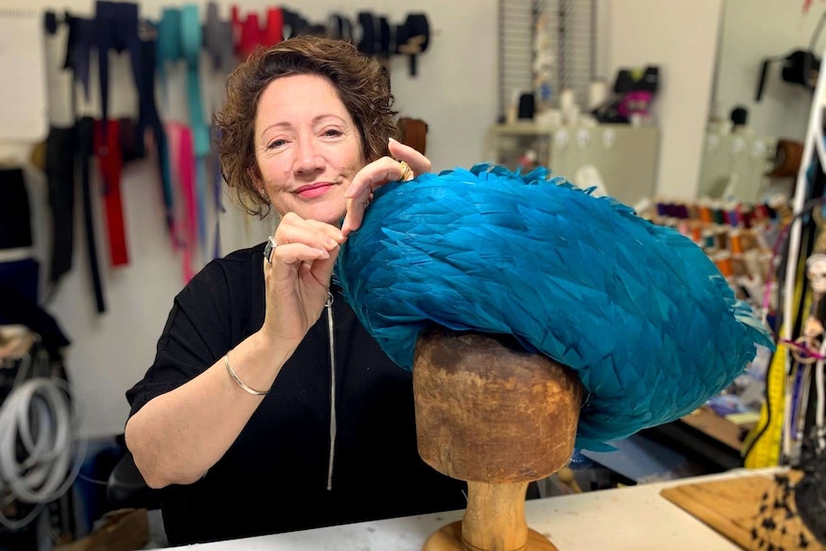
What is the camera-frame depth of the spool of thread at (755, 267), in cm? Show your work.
Edge pixels: (755, 249), (755, 281)
Actual size parallel to the image plane ≈ 6.4 cm
Apparent size = 281 - 249 = 32 px
Focal length ≈ 600 px
Depth = focal length × actual size / apparent size = 600 × 6.4 / 32 = 120.0 cm
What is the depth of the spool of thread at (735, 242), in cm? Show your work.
Edge pixels: (734, 229), (737, 254)
Actual size parallel to the image plane ≈ 5.1 cm
Apparent size = √((737 - 734)² + (254 - 229)²) = 25 px
Depth = focal length × actual size / apparent size = 600 × 5.1 / 25 = 122.4 cm
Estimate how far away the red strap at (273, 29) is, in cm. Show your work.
Edge pixels: (271, 7), (271, 45)
Actual size parallel to the image plane ≈ 7.8 cm
Apparent size = 45 - 7 = 38 px
Depth = focal length × actual size / apparent size = 600 × 7.8 / 38 = 123.2 cm
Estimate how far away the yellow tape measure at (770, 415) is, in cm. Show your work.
Edge pixels: (778, 344), (762, 468)
Actual size parallel to the image plane ≈ 17.8 cm
Apparent size = √((778 - 762)² + (468 - 344)²) = 125 px
Depth = focal length × actual size / apparent size = 600 × 17.8 / 125 = 85.4 cm
